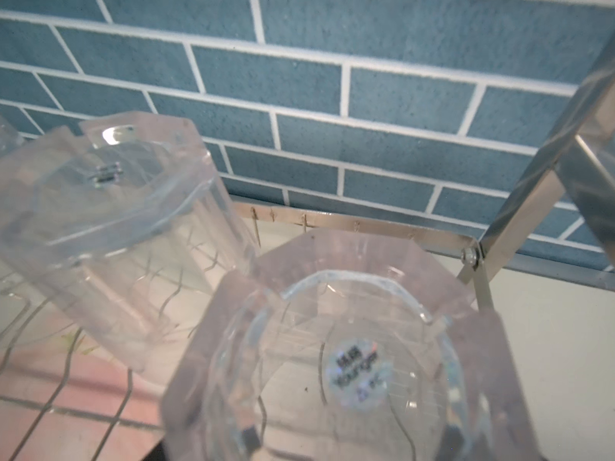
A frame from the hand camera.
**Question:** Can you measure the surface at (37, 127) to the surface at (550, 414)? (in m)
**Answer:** Approx. 0.572m

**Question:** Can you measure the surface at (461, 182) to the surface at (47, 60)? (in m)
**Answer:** Approx. 0.395m

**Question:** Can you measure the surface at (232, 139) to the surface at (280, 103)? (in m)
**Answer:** Approx. 0.069m

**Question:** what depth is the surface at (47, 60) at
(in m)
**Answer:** Approx. 0.276m

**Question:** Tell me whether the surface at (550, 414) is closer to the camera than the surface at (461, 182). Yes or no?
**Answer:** Yes

